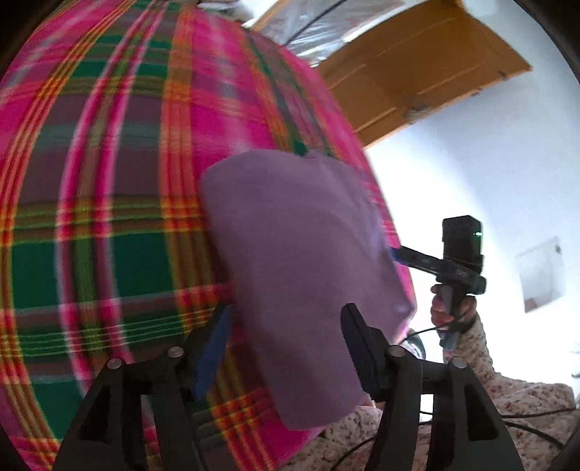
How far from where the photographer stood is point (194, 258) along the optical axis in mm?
128

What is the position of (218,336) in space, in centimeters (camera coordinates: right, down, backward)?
(-3.1, 3.8, -9.0)

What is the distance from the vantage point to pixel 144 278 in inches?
4.05

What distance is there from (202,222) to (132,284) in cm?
6.2

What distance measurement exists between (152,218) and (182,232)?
21 mm

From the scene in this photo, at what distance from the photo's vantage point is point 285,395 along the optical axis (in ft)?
0.407

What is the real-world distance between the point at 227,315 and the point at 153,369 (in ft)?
0.160

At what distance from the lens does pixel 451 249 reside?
0.965 feet

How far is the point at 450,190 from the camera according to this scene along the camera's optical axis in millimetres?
1135

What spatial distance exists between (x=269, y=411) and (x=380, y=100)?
1.614 meters

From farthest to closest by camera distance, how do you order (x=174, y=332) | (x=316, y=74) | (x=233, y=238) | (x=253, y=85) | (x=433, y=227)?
(x=433, y=227), (x=316, y=74), (x=253, y=85), (x=233, y=238), (x=174, y=332)

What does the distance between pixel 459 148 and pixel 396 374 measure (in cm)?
158.9

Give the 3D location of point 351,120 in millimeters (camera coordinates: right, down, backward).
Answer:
(430, -898, -1322)

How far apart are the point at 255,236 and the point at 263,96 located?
0.225m

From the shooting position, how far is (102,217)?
3.65 inches

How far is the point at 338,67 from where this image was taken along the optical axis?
132.8 cm

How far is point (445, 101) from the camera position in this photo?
841 mm

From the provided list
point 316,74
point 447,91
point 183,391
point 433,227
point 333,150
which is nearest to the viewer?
point 183,391

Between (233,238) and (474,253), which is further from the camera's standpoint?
(474,253)

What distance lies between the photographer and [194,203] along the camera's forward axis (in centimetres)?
14.0

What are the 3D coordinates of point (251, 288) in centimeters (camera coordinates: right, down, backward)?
(-2.2, 2.4, -13.2)

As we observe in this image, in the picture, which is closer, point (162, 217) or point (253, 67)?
point (162, 217)

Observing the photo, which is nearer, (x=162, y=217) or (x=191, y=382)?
(x=191, y=382)
